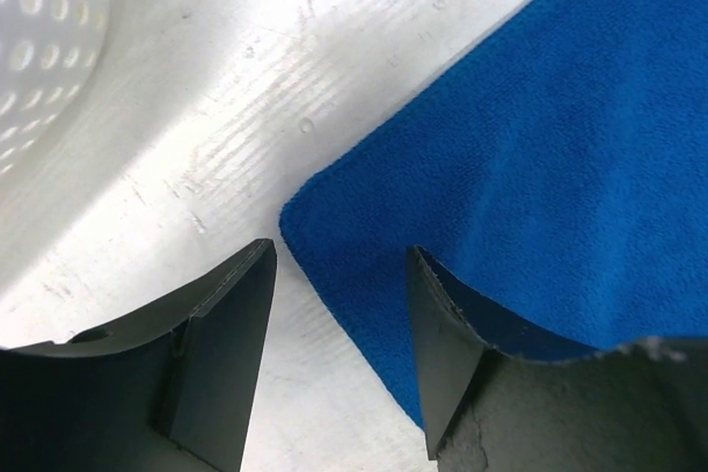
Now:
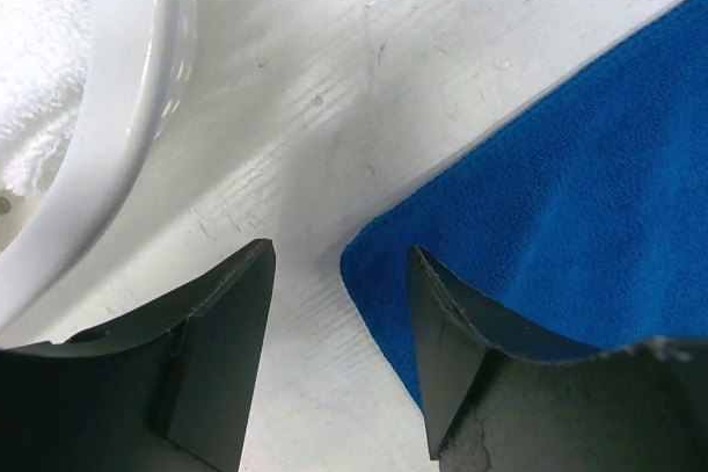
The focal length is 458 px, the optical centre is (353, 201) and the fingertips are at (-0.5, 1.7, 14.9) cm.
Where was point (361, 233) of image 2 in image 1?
[301, 190]
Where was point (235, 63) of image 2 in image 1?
[158, 14]
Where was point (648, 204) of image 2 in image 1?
[602, 147]
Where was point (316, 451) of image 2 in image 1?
[276, 426]
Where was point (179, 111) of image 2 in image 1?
[100, 68]
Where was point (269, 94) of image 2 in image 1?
[197, 47]
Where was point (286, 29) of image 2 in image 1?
out of view
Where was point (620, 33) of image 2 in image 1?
out of view
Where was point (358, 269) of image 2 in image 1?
[301, 229]
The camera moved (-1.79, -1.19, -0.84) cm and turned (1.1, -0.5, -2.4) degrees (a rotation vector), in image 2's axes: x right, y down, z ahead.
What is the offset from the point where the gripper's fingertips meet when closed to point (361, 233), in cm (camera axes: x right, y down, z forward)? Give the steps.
Same point in image 1: (301, 190)
Lens distortion: small
Without the rotation = (301, 190) rotated by (-1.1, 0.5, 2.4) degrees = (305, 197)
Shift in x = 305 - 361 = -56 px
Pixels from centre = 305 - 353 = -48 px
Depth = (focal length * move right - pixels from centre * move ahead) / shift = (458 * (-1.79) - (-48) * (-0.84)) / (-56) = (-819.82 - 40.32) / (-56) = -860.14 / (-56) = 15.4 cm
Right of the camera = (x - centre x) * depth / focal length = (361 - 353) * 15.4 / 458 = 0.3 cm
Down from the camera = (y - centre y) * depth / focal length = (233 - 201) * 15.4 / 458 = 1.1 cm
From the fingertips = (right, down, depth) - fingertips = (0.3, 1.1, 15.4) - (-0.5, 1.7, 14.9) = (0.8, -0.6, 0.5) cm
If I closed now, would that point be between the fingertips? maybe
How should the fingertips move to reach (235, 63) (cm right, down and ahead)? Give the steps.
Same point in image 1: (158, 14)
Lens distortion: small
Without the rotation = (158, 14) rotated by (-1.1, 0.5, 2.4) degrees = (172, 17)
Shift in x = 172 - 235 = -63 px
Pixels from centre = 172 - 353 = -181 px
Depth = (focal length * move right - pixels from centre * move ahead) / shift = (458 * (-1.79) - (-181) * (-0.84)) / (-63) = (-819.82 - 152.04) / (-63) = -971.86 / (-63) = 15.4 cm
Right of the camera = (x - centre x) * depth / focal length = (235 - 353) * 15.4 / 458 = -4.0 cm
Down from the camera = (y - centre y) * depth / focal length = (63 - 201) * 15.4 / 458 = -4.6 cm
From the fingertips = (right, down, depth) - fingertips = (-4.0, -4.6, 15.4) - (-0.5, 1.7, 14.9) = (-3.5, -6.3, 0.5) cm
If I closed now, would that point be between the fingertips? no
